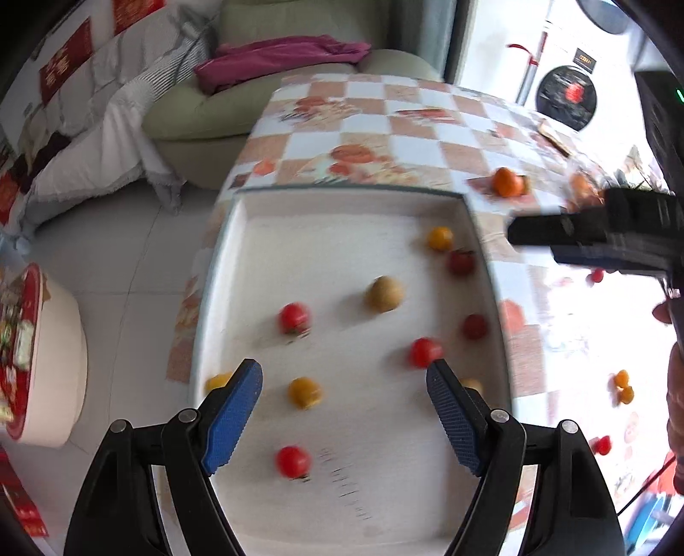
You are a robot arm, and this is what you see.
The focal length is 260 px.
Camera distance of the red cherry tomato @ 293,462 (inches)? 5.3 inches
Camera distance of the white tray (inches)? 5.6 inches
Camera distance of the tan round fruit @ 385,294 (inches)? 7.1 inches
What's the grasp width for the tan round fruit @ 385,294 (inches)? 0.9 inches
